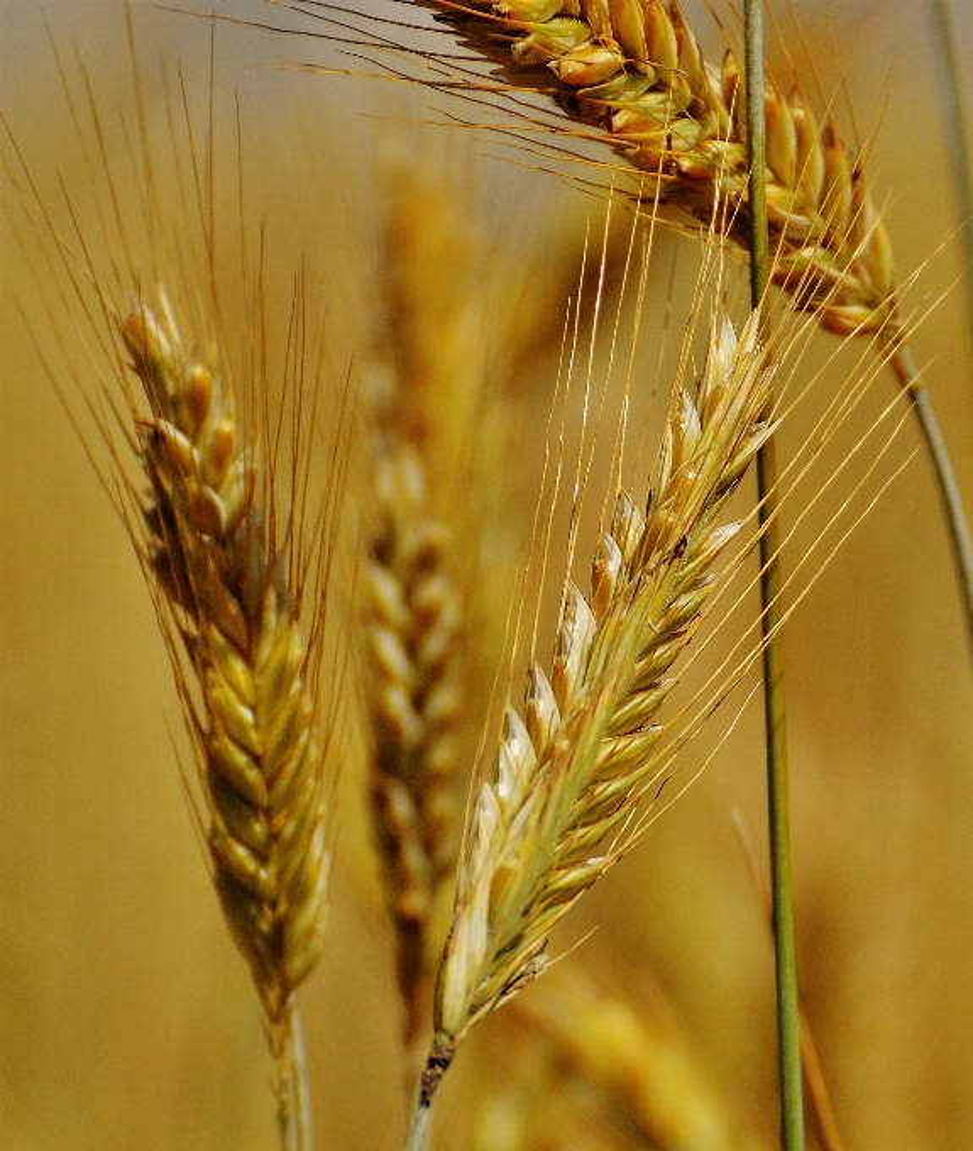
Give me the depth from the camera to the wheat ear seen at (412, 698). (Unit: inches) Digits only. 7.2
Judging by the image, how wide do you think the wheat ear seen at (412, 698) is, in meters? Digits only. 0.011
